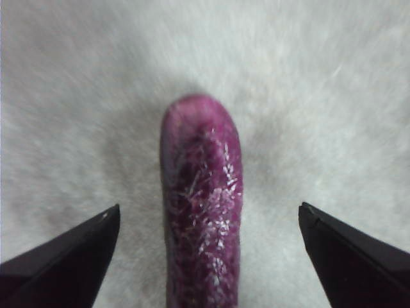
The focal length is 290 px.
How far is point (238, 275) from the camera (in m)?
0.151
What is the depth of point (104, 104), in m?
0.179
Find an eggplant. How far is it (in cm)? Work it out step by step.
Position in the image: (202, 205)
Endpoints: (163, 203), (242, 199)
Size in pixels = sqrt((242 - 163)^2 + (203 - 199)^2) = 79 px
Physical size: about 4.1 cm
Distance = focal length * physical size / size in pixels = 290 * 4.1 / 79 = 15.1 cm
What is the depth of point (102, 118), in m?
0.179
